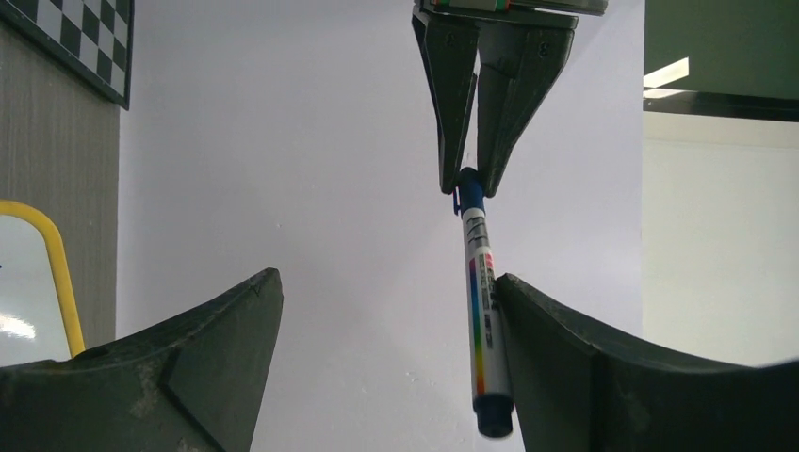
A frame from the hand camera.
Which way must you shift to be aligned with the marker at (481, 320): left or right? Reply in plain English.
Relative to my fingers, the marker at (481, 320) is on my right.
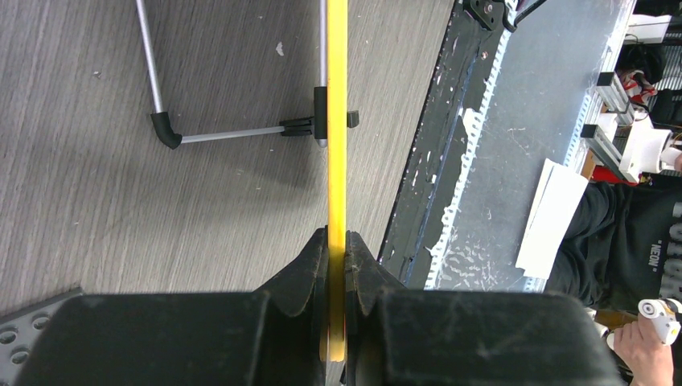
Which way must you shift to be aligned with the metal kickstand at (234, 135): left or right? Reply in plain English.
Relative to my fingers, the metal kickstand at (234, 135) is on my left.
